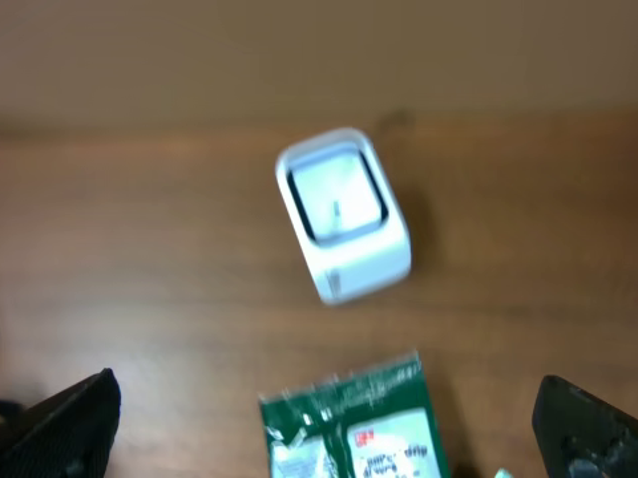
Q: Which is at less depth: pixel [60, 124] or pixel [384, 385]?
A: Going with pixel [384, 385].
Q: Estimate how far from the lens pixel [424, 202] is.
A: Its depth is about 447 mm.
Q: Does pixel [525, 428] lie beyond 100 mm of the camera?
A: yes
Q: Between pixel [73, 198] and pixel [355, 222], which is further from where the shot was taken?
A: That's pixel [73, 198].
Q: Give me the depth of pixel [99, 121].
A: I'd say 552 mm.
